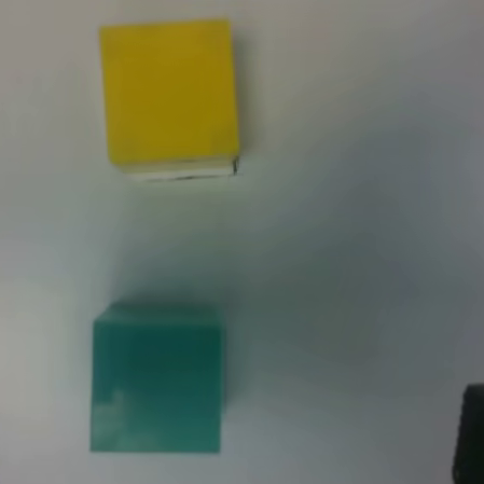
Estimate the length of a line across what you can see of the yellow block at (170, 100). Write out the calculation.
Real size ≈ 4.0 cm
Edge pixels: (103, 105), (236, 96)
Size in the image = √((236 - 103)² + (105 - 96)²) = 133 px
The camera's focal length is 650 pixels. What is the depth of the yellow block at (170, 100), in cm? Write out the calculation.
Depth = focal length · real size / size in the image = 650 · 4.0 / 133 = 19.5 cm
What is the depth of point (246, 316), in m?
0.232
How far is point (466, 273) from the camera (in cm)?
23.3
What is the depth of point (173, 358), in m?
0.193
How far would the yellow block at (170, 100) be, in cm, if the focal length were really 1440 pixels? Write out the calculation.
Depth = focal length · real size / size in the image = 1440 · 4.0 / 133 = 43.3 cm
